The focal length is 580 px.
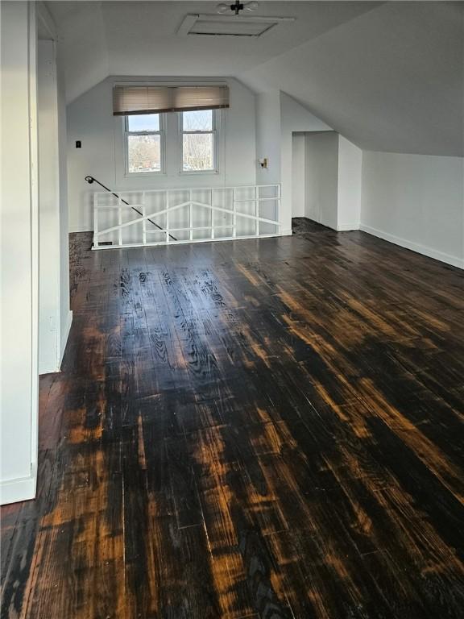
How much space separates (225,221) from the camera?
10.2 meters

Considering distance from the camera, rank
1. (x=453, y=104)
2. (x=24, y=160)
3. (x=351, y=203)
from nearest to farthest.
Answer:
(x=24, y=160) < (x=453, y=104) < (x=351, y=203)

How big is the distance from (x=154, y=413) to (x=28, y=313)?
115cm

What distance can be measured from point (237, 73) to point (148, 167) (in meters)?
2.10

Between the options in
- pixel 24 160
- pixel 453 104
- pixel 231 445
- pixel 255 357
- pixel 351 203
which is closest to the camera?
pixel 24 160

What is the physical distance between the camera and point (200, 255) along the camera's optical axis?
7.72 metres

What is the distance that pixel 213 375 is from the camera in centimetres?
385

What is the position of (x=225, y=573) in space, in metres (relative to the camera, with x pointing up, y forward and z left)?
(-0.95, 2.07, 0.02)

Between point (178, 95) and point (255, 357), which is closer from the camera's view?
point (255, 357)

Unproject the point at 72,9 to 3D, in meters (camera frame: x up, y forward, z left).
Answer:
(1.94, 3.71, 1.03)

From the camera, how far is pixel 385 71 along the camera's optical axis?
5.41 meters

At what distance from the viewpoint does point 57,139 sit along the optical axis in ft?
12.8

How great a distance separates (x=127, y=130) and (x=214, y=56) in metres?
2.72

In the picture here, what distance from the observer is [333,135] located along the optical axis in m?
9.07

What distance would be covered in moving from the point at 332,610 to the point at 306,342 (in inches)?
104

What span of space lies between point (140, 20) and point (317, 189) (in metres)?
5.45

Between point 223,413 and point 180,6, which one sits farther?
point 180,6

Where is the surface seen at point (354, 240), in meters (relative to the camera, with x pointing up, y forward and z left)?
(1.01, 8.47, -1.80)

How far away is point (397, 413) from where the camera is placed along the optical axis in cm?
326

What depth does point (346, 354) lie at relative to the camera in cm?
418

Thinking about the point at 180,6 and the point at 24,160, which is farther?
the point at 180,6

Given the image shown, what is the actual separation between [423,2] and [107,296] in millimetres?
3739

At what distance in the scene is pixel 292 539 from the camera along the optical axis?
2.24 meters
